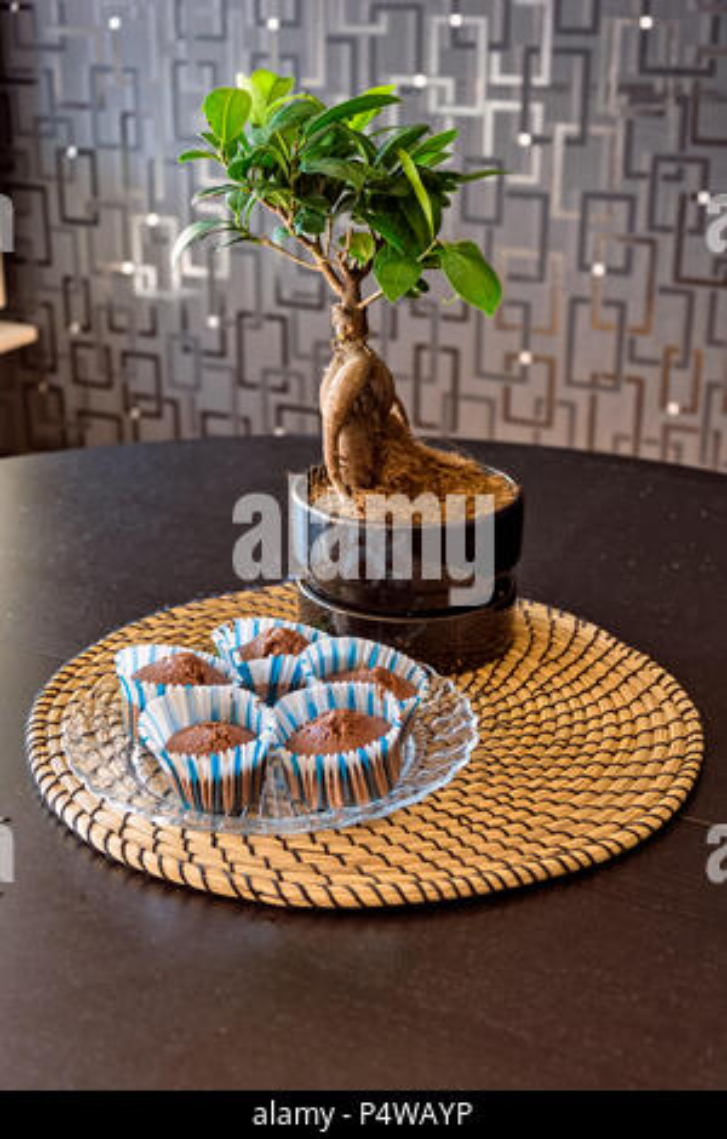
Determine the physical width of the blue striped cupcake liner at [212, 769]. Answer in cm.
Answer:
7.5 cm.
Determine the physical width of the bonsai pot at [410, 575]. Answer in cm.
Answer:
13.4 cm.
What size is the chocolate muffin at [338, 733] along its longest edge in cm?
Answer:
5.4 cm.
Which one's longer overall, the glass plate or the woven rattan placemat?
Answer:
The woven rattan placemat.
